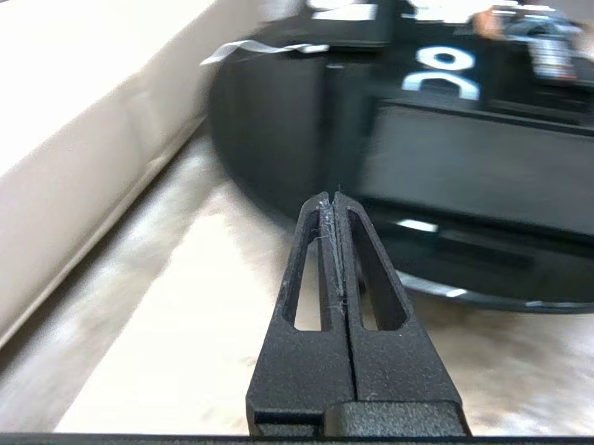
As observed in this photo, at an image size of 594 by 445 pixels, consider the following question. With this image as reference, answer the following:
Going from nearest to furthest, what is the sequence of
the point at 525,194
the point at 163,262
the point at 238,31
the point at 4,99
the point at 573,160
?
1. the point at 525,194
2. the point at 573,160
3. the point at 4,99
4. the point at 163,262
5. the point at 238,31

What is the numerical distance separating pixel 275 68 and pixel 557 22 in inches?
26.67

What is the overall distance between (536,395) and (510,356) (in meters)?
0.085

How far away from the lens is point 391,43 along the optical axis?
889 millimetres

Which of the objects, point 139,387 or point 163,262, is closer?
point 139,387

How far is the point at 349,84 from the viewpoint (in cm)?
76.0

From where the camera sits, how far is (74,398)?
0.774 metres

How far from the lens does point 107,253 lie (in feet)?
3.440

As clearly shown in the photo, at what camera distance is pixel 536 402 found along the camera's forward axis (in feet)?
2.518

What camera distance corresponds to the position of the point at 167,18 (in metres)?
1.075

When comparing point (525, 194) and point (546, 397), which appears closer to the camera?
point (525, 194)

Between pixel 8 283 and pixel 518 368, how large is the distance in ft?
3.251

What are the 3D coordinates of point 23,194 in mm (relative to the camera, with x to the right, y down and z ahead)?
(-480, -48, 700)

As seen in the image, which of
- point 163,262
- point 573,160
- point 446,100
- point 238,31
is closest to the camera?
point 573,160

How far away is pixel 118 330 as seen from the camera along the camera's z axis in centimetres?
88.2

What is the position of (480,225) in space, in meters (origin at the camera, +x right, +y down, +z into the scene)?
(0.227, 0.004, 0.498)

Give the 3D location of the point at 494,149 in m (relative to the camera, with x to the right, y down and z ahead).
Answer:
(0.293, -0.109, 0.601)

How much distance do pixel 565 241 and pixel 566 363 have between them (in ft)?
1.676

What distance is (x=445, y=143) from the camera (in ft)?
2.003

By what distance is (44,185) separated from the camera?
738mm

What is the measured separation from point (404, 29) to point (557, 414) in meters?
0.871

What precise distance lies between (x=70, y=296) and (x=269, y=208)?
2.275 feet

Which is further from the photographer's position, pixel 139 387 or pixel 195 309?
pixel 195 309
